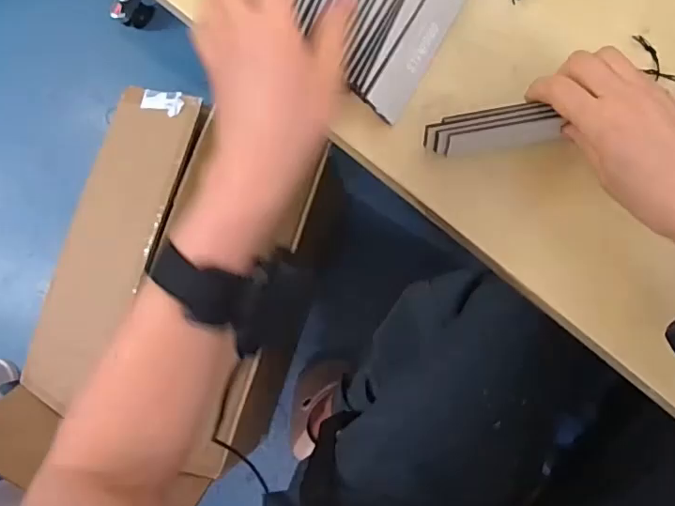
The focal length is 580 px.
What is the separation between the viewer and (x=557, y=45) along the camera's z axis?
0.396m

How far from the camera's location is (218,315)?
1.036 feet

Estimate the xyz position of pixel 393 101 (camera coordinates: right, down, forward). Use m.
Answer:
(0.039, -0.104, 0.389)

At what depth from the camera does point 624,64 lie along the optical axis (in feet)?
1.042

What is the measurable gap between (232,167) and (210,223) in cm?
3.3

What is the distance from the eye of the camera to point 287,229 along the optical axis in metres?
0.808

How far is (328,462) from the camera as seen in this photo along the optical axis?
0.544 m

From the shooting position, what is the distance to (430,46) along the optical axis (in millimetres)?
393

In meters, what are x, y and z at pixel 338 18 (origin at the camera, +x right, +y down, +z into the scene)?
(0.001, -0.136, 0.317)

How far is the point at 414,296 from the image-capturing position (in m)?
0.687

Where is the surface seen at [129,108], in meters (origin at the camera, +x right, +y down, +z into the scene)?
(-0.336, -0.225, 0.867)

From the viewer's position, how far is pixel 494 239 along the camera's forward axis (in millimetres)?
376

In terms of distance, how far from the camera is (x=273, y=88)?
29.9 centimetres
